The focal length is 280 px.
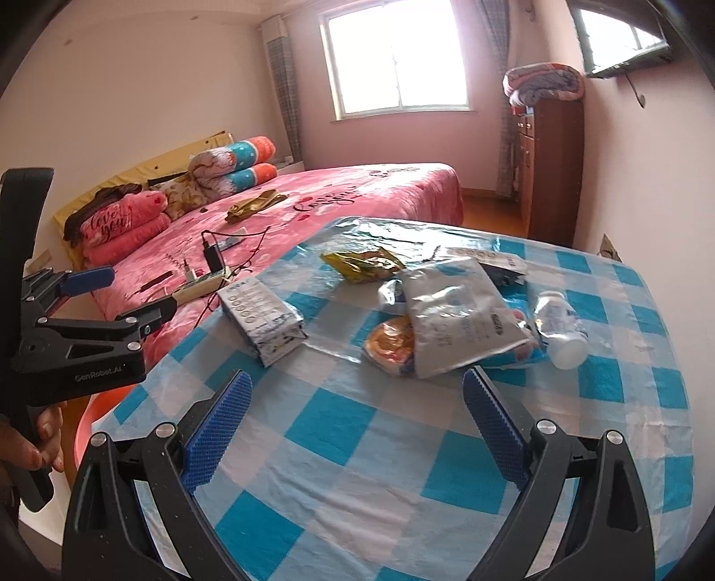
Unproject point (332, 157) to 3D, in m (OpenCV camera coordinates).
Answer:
(-0.305, -1.555, 2.811)

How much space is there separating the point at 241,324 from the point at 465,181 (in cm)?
265.3

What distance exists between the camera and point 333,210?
0.93 meters

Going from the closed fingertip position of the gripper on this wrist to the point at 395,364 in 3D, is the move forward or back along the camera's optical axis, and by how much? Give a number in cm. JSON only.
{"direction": "forward", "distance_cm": 9.1}

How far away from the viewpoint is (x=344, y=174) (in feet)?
5.24

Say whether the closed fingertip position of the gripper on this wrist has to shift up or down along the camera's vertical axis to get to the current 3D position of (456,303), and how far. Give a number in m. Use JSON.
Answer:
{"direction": "up", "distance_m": 0.030}

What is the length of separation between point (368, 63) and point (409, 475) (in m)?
3.18

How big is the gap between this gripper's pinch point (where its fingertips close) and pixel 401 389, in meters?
0.10

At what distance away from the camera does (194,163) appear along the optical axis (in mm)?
1732

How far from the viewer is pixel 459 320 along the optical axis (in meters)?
0.21

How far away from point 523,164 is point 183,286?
205.9cm

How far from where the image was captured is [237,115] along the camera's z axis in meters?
2.26

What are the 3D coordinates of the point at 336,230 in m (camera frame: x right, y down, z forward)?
(-0.042, -0.117, 0.486)

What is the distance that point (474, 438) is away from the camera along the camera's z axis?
0.559 feet

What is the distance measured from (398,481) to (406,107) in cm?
291.7

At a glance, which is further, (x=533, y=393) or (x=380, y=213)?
(x=380, y=213)

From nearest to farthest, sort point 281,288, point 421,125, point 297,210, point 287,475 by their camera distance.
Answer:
point 287,475 < point 281,288 < point 297,210 < point 421,125

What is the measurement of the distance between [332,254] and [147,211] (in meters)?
1.68

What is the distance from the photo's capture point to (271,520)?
134 mm

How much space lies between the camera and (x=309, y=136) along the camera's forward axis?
2772mm

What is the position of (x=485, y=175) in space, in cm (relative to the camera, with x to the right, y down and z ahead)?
(118.5, -113.3, 224.1)

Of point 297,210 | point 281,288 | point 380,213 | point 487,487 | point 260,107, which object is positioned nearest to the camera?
point 487,487

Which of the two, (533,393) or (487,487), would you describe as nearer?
(487,487)

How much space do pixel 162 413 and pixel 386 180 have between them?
1259mm

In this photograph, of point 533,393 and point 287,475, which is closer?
point 287,475

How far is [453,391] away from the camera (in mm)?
207

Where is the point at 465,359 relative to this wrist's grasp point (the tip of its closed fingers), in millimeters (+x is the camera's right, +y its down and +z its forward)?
(78, 12, 63)
